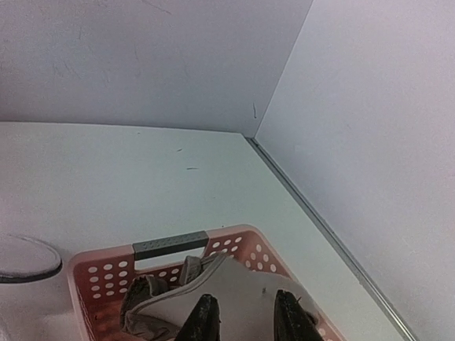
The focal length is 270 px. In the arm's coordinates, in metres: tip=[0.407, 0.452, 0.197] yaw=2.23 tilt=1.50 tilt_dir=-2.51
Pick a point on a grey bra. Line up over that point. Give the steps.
Grey bra: pixel (236, 298)
Where the gripper would land: below the picture
Gap right in the picture ≈ 0.030 m
Gap up in the picture ≈ 0.071 m
Picture right, in the arm's axes = (cos(yaw), sin(yaw)) = (cos(2.23), sin(2.23)) = (-0.612, 0.790)
Picture up, in the arm's axes = (-sin(yaw), cos(yaw)) = (-0.790, -0.612)
Move = gap right × picture right + gap up × picture up = 0.030 × (-0.612, 0.790) + 0.071 × (-0.790, -0.612) = (-0.074, -0.020) m
New position = tip + move = (0.407, 0.452) + (-0.074, -0.020) = (0.333, 0.432) m
Length of the move = √((-0.074)² + (-0.020)²) = 0.077 m
Already lined up (within 0.02 m)? 0.077 ≥ 0.02, so no
